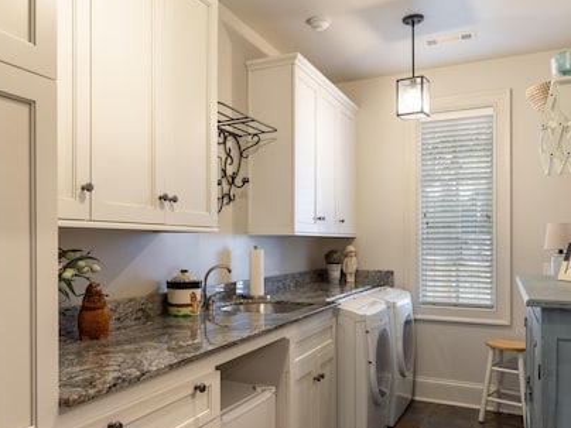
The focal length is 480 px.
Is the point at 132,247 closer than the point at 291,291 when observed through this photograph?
Yes

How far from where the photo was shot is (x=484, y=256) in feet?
12.9

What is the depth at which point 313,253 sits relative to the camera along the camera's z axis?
418 cm

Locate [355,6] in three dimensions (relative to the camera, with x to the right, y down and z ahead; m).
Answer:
(0.41, -1.23, 2.98)

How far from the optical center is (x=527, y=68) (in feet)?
12.7

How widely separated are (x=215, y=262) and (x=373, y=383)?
120 centimetres

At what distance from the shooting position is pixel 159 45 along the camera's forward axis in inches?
74.6

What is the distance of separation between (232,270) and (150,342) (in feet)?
4.26

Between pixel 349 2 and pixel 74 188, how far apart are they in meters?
2.12

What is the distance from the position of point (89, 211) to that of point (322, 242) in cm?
298

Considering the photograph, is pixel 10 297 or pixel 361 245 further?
pixel 361 245

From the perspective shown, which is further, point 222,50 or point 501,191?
point 501,191

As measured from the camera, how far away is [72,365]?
1.32m

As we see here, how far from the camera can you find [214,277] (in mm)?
2806

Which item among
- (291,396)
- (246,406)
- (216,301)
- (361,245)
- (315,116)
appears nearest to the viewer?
(246,406)

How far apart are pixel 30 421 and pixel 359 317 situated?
7.04ft

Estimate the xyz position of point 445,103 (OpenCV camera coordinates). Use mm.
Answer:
(1292, -886, 4050)

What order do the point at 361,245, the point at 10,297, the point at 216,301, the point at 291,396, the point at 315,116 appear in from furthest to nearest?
the point at 361,245 → the point at 315,116 → the point at 216,301 → the point at 291,396 → the point at 10,297

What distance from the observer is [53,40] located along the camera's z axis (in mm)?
1045

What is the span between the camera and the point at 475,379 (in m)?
3.87

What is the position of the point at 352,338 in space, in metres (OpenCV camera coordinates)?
(0.40, 0.74, 2.84)

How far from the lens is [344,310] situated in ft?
9.50

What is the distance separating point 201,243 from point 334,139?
158 cm
